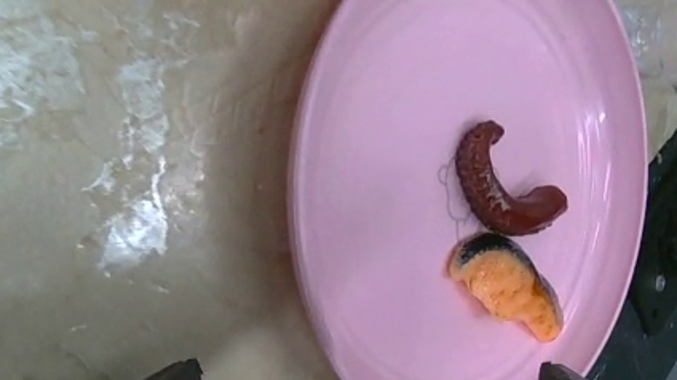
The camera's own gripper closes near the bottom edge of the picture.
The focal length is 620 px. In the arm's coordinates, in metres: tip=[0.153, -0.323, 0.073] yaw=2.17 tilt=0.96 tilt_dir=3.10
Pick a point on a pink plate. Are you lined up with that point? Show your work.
Pink plate: at (407, 79)
Where the gripper would land if it went straight down: (240, 331)
Gap right in the picture: about 0.065 m
Gap up in the picture: about 0.085 m
Picture right, in the arm's axes = (cos(yaw), sin(yaw)) = (cos(2.17), sin(2.17)) = (-0.564, 0.826)
Picture up, in the arm's axes = (-sin(yaw), cos(yaw)) = (-0.826, -0.564)
Move = gap right * picture right + gap up * picture up = 0.065 * (-0.564, 0.826) + 0.085 * (-0.826, -0.564) = (-0.107, 0.006) m
Target = tip + move = (0.153, -0.323) + (-0.107, 0.006) = (0.046, -0.317) m
Distance to move = sqrt((-0.107)^2 + 0.006^2) = 0.107 m
Lined up (within 0.02 m)? 0.107 >= 0.02, so no
